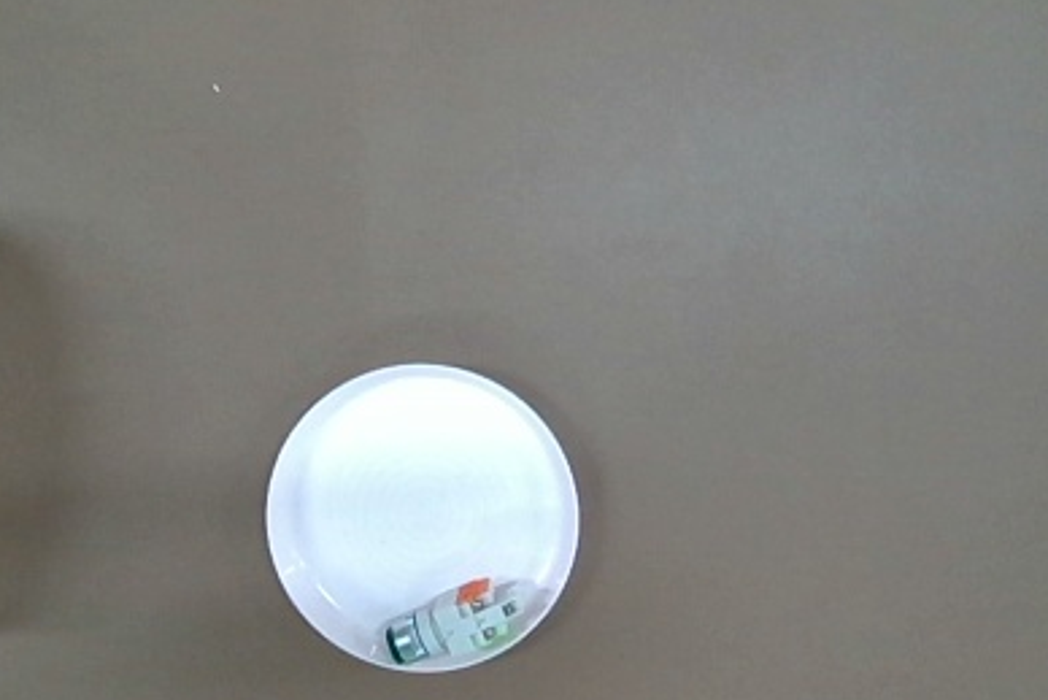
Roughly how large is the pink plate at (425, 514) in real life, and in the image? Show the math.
Physical size ~ 18.6 cm
Opposite edges: (266, 518), (579, 518)
Apparent size = 579 - 266 = 313 px
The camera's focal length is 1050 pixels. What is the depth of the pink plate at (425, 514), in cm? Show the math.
Depth = focal length * physical size / apparent size = 1050 * 18.6 / 313 = 62.4 cm
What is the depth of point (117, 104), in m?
0.613
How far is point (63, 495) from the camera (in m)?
0.638
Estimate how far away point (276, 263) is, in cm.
62.2
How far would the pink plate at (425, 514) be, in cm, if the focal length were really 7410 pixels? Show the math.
Depth = focal length * physical size / apparent size = 7410 * 18.6 / 313 = 440.3 cm
